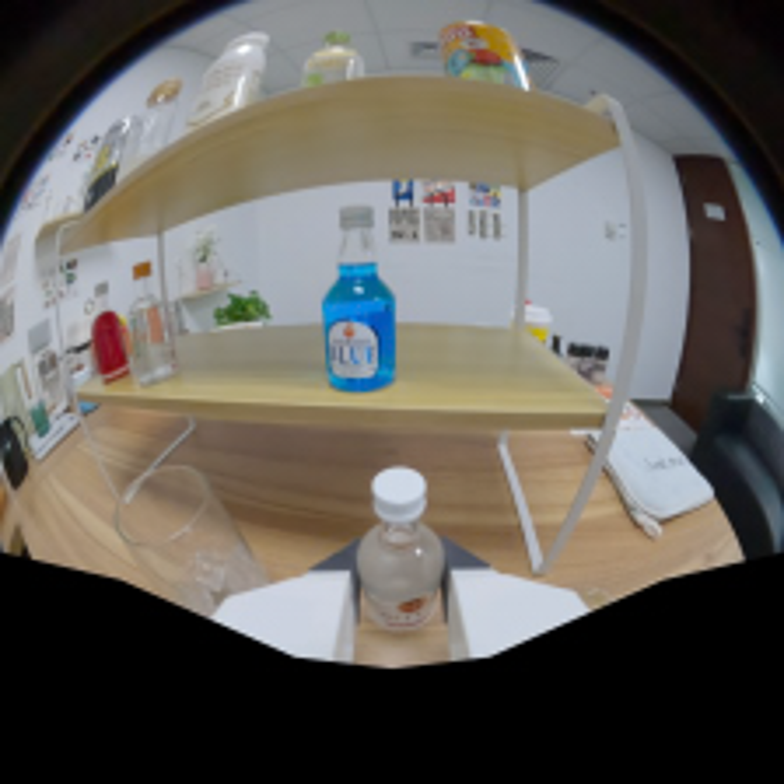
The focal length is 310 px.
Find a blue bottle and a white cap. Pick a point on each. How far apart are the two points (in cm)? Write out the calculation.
Blue bottle: pixel (358, 313), depth ≈ 14.5 cm
White cap: pixel (397, 495), depth ≈ 8.8 cm
Offset in the image plane ≈ 7.2 cm
Depth offset = 14.5 - 8.8 = 5.7 cm
Distance = √(offset in the image plane² + depth offset²) = √(7.2² + 5.7²) = 9.2 cm
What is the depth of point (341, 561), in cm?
10.4
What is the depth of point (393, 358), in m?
0.17
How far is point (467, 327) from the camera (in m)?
0.31
